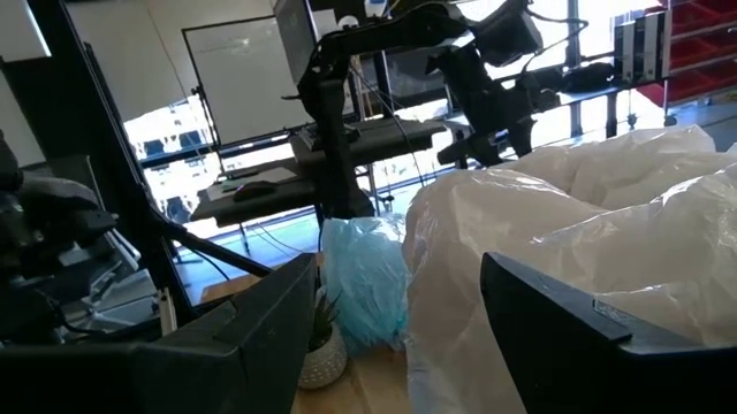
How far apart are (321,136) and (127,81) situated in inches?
113.37

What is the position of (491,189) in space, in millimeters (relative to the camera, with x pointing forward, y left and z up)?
(213, -70, 10)

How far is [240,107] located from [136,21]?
3.211 feet

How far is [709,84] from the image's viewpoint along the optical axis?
382.9 cm

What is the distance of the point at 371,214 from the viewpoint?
2.454ft

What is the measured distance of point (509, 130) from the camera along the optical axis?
0.52 metres

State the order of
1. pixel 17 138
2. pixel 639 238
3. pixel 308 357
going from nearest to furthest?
pixel 639 238
pixel 308 357
pixel 17 138

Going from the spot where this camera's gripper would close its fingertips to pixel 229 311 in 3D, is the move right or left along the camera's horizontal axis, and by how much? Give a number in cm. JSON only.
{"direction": "left", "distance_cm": 3.6}

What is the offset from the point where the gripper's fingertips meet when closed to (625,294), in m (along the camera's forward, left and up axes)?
(0.022, -0.081, -0.013)

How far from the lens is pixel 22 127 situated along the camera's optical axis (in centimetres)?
256.8

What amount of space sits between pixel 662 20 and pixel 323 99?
3.03m

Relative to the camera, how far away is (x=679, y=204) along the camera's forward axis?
152 mm

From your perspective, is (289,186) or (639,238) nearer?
(639,238)

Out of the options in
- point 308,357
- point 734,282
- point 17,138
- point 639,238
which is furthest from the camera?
point 17,138

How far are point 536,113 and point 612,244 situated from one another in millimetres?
409

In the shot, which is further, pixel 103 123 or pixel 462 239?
pixel 103 123

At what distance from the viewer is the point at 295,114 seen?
9.741 feet

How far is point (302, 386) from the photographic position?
1.690ft

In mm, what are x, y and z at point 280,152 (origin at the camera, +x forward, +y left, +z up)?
(2997, 705, 442)

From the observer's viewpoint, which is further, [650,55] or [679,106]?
[679,106]

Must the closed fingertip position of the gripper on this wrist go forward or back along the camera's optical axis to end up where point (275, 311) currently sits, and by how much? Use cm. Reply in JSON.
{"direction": "back", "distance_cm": 3.9}

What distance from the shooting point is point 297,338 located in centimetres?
8.4

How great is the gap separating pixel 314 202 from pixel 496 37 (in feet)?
2.30

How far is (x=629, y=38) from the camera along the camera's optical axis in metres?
2.68

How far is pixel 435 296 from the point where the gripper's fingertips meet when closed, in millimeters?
98

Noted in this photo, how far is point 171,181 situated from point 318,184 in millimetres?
2527

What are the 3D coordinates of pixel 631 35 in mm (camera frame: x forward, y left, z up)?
(2670, -1909, 1249)
